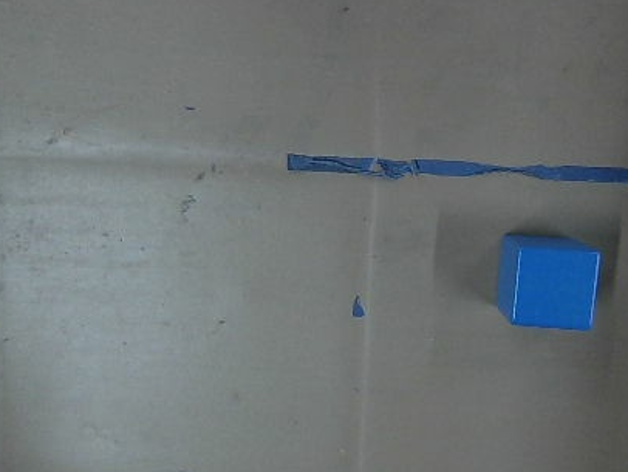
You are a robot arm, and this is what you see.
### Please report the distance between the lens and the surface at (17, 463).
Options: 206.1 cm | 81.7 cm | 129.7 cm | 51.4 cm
51.4 cm

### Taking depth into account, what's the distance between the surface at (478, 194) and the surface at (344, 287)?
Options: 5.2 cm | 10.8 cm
10.8 cm

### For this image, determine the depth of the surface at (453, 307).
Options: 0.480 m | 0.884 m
0.480 m

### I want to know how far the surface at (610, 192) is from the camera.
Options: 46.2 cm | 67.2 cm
46.2 cm

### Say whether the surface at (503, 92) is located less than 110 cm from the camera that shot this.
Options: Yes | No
Yes

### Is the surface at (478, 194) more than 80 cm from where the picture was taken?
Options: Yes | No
No

